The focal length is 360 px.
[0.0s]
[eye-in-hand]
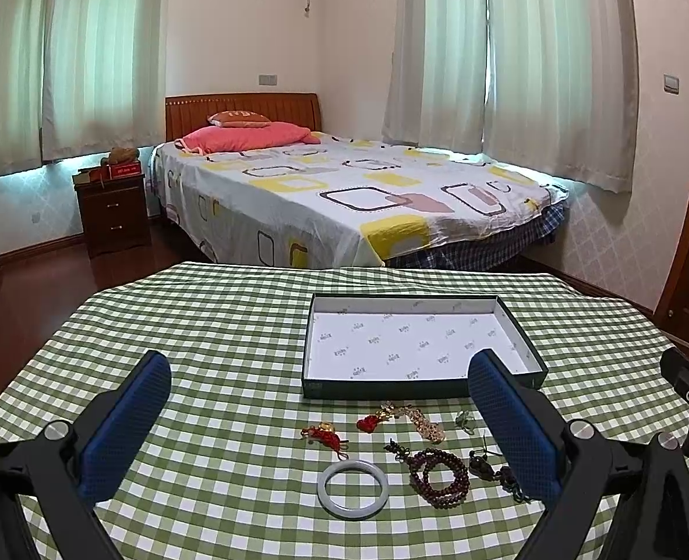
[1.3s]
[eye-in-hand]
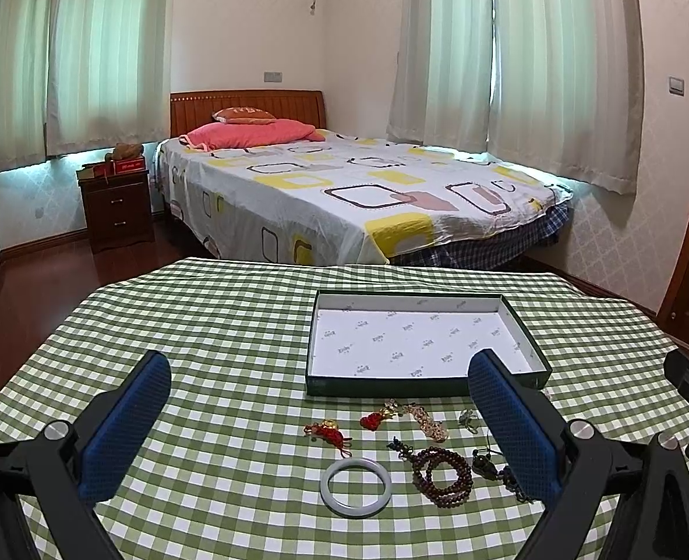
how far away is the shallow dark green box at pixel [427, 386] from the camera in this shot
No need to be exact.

42 centimeters

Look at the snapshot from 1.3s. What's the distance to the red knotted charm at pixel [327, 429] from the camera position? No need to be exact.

37 centimeters

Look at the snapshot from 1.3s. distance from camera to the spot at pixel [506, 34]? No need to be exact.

151 centimeters

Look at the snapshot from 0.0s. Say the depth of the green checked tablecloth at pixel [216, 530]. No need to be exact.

26 centimeters

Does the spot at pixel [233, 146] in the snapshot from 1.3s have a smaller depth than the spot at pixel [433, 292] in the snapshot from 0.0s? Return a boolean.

False

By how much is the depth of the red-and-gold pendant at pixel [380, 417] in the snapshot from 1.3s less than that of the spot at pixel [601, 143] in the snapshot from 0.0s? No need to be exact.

94 centimeters

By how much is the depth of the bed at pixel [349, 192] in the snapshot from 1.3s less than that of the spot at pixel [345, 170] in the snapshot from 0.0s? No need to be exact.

39 centimeters

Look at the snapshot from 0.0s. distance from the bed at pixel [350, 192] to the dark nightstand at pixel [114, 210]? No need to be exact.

165 centimeters

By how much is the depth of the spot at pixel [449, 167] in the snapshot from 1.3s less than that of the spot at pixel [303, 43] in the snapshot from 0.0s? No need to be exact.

98 centimeters

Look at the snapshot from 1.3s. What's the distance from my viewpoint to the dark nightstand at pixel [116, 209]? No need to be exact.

188 centimeters

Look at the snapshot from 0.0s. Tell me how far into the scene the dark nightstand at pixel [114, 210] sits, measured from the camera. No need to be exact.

187 centimeters

